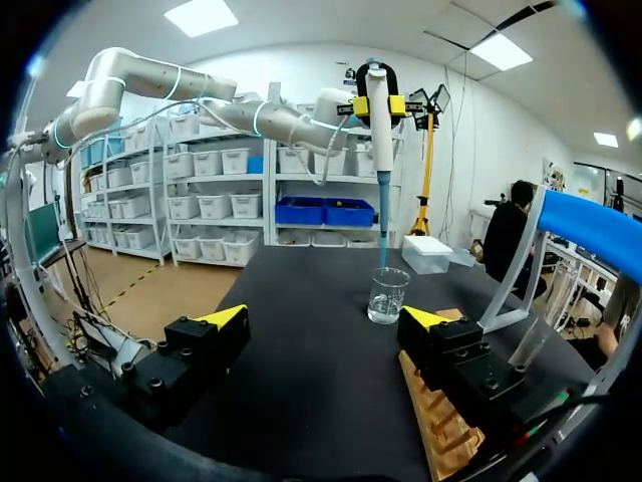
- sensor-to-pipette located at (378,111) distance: 0.20 m.
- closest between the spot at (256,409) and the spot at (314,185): The spot at (256,409).
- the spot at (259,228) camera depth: 2.08 m.
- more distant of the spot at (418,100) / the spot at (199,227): The spot at (199,227).
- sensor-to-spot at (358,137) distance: 1.85 m.
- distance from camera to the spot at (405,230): 2.38 m.
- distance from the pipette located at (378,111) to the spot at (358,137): 1.85 m.
